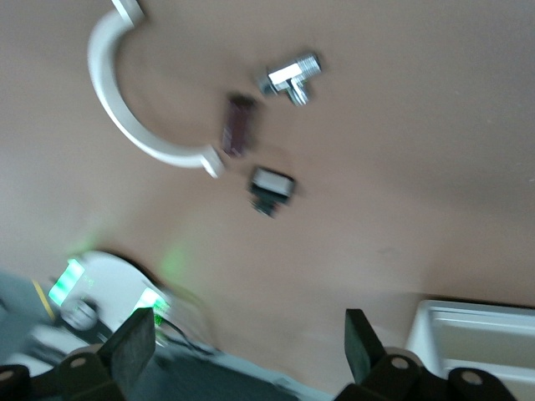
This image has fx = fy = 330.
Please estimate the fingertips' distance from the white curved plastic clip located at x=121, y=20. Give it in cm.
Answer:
29.3 centimeters.
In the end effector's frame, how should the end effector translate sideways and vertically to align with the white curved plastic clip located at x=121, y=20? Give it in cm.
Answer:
Left: 12.6 centimeters and up: 21.8 centimeters.
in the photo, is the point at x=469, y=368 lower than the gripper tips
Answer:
Yes.
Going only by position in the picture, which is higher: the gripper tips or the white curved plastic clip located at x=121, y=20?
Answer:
The white curved plastic clip located at x=121, y=20.
